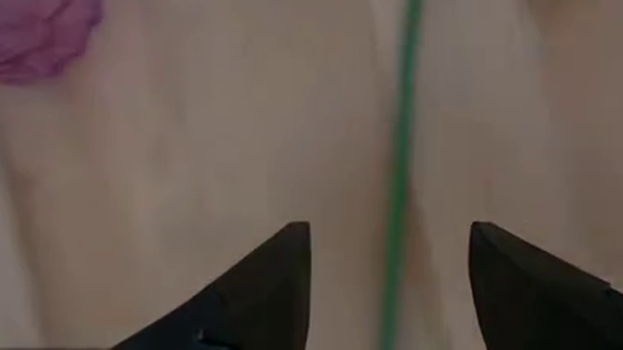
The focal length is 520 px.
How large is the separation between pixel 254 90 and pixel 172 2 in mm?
42

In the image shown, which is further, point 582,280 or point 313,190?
point 313,190

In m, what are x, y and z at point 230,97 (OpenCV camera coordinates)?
(-0.027, -0.026, 0.176)

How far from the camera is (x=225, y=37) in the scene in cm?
17.5

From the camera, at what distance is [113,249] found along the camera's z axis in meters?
0.19

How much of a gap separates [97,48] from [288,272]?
0.14m

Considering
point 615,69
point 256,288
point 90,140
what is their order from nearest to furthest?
point 256,288
point 615,69
point 90,140

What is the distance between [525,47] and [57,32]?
14.8 centimetres

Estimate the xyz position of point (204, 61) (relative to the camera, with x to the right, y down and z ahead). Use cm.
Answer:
(-3.6, -3.8, 17.7)

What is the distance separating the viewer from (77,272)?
189 mm

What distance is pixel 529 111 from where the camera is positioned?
0.16m

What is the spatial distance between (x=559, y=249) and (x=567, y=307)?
0.337 feet

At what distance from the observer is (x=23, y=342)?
19.5 centimetres

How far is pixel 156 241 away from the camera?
183mm

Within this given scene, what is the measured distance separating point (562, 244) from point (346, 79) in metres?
0.09

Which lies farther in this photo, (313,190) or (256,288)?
(313,190)

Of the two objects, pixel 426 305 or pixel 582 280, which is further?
pixel 426 305

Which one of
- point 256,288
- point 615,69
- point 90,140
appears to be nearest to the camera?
point 256,288

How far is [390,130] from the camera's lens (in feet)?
0.55

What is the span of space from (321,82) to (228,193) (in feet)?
0.16

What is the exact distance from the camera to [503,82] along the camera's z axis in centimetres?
16.0

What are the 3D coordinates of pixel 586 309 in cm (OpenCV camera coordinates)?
(3.6, 1.8, 6.6)

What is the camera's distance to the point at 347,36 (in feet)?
0.55
